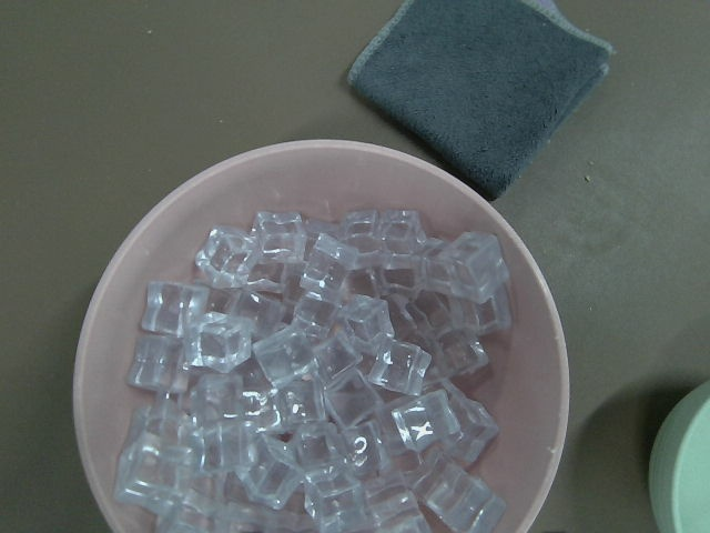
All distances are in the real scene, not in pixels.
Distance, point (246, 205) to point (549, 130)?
192 mm
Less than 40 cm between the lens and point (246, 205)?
yes
